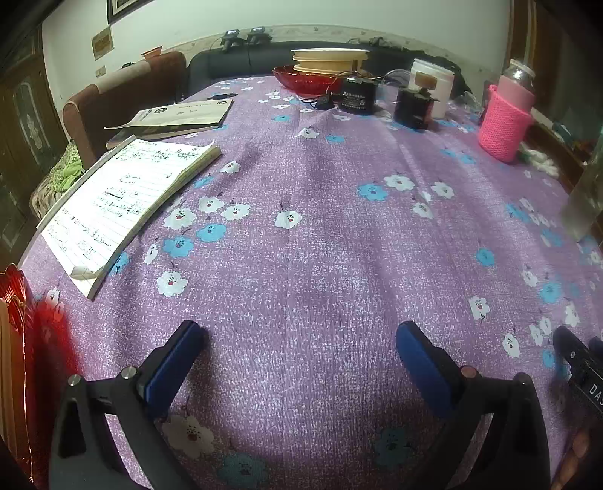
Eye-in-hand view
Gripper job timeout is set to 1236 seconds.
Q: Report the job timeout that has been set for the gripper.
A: 1236 seconds
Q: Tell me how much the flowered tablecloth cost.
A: The photo doesn't show what the tablecloth cost, so I can't tell.
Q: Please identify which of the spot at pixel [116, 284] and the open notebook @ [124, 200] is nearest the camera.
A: In the comparison between the spot at pixel [116, 284] and the open notebook @ [124, 200], the closer to the camera is the spot at pixel [116, 284].
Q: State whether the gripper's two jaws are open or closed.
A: They are open.
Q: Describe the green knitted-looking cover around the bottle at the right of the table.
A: That cover is pink, not green.
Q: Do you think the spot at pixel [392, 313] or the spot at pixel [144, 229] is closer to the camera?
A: Of the spot at pixel [392, 313] and the spot at pixel [144, 229], the camera is closer to the spot at pixel [392, 313].
